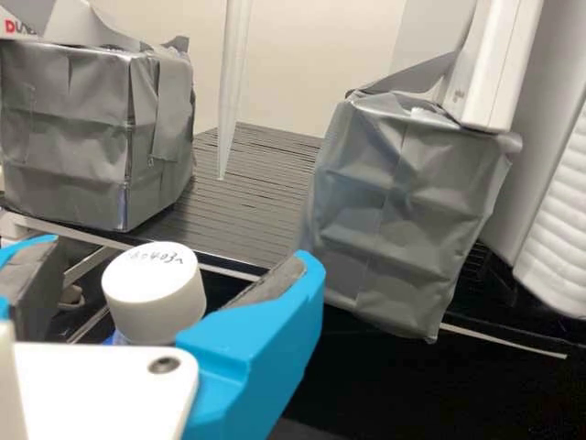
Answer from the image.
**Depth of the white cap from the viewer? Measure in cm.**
Approx. 16.4 cm.

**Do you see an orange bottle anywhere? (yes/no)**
No.

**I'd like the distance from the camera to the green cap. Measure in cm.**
Green cap not visible.

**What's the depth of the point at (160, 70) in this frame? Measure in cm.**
Approx. 26.7 cm.

